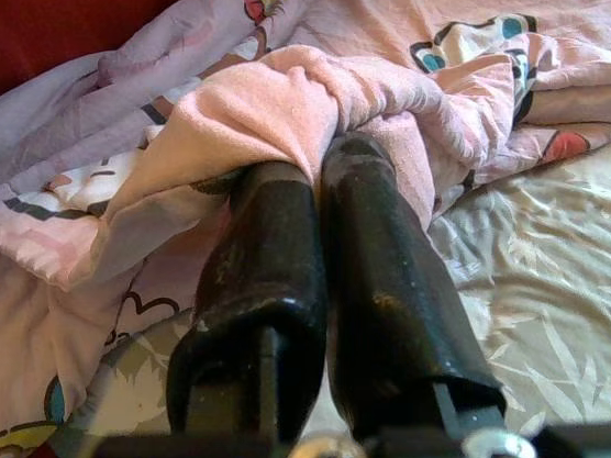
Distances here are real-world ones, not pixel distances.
Now find how far the spot at pixel (x=296, y=123) is from the spot at pixel (x=89, y=389).
About 0.325 m

Now find how far the spot at pixel (x=32, y=303) is from the spot at pixel (x=125, y=310).
About 0.062 m

Now find how far the spot at pixel (x=154, y=111) is from the spot at pixel (x=239, y=416).
About 0.362 m

Which is the more faraway one, the spot at pixel (x=296, y=123) or the spot at pixel (x=189, y=18)?
The spot at pixel (x=189, y=18)

